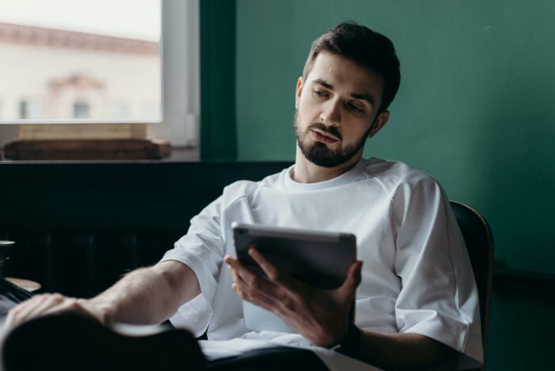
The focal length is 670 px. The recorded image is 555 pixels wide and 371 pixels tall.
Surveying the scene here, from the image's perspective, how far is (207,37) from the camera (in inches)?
86.0

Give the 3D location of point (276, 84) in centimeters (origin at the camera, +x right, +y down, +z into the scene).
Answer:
(0, -31, 209)

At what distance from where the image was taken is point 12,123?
93.3 inches

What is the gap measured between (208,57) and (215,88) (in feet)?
0.34

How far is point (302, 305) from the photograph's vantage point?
3.69ft

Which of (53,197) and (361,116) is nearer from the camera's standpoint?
(361,116)

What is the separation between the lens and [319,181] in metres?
1.54

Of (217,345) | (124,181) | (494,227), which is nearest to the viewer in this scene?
(217,345)

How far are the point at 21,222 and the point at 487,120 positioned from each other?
1548mm

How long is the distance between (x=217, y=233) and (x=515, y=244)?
68 centimetres

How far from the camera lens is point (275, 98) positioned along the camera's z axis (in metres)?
2.09

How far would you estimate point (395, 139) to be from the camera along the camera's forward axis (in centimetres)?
178

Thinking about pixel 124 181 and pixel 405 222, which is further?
pixel 124 181

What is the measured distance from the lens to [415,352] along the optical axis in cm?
122

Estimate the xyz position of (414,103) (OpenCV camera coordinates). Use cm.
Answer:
(35, -21, 172)

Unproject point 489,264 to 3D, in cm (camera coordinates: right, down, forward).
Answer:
(42, 16, 135)

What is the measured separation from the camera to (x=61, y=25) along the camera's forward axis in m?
2.41

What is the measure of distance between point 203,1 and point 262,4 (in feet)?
0.65

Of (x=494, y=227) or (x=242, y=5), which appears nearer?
(x=494, y=227)

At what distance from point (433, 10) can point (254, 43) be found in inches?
25.7

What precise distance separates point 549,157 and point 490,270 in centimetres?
30

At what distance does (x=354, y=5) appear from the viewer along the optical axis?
1.87m

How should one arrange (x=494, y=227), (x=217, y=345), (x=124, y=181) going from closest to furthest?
(x=217, y=345) < (x=494, y=227) < (x=124, y=181)
